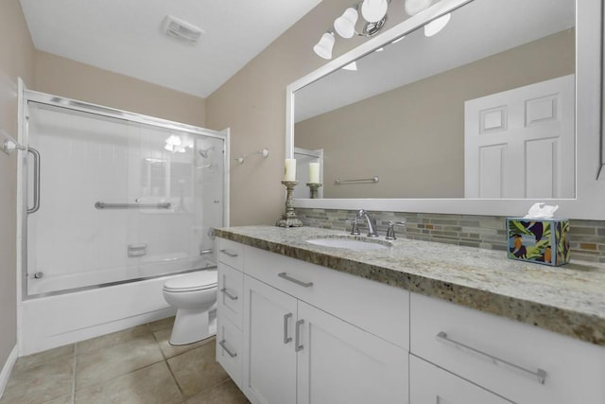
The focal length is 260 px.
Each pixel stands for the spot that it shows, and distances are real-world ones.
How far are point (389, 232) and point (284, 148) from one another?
41.1 inches

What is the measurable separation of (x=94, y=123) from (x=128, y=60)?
64 cm

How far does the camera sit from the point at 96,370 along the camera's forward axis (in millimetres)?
1515

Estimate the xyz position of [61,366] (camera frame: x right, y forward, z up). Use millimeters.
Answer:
(-1423, 1544, -973)

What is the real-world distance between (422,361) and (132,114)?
2.61m

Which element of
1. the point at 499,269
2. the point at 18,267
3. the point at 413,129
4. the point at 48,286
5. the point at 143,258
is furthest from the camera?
the point at 143,258

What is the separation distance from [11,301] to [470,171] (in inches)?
101

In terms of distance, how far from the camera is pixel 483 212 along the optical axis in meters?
0.98

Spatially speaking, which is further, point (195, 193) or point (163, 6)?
point (195, 193)

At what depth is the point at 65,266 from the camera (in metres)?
2.21

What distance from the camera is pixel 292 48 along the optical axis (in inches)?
74.0

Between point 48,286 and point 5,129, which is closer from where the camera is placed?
point 5,129

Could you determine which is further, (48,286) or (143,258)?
(143,258)

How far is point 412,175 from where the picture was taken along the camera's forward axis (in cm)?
122

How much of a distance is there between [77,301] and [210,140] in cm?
173

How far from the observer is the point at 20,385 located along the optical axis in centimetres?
138

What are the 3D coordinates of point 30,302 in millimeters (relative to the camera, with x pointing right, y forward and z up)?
(-1764, 1694, -651)

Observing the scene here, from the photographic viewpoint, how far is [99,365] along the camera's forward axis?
156 cm

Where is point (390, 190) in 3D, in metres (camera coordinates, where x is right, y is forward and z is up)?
(0.44, 1.30, 0.06)

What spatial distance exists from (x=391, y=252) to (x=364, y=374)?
365mm

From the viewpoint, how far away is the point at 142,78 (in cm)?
267

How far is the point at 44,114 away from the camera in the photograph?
205cm

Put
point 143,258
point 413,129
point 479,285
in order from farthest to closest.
point 143,258 > point 413,129 > point 479,285
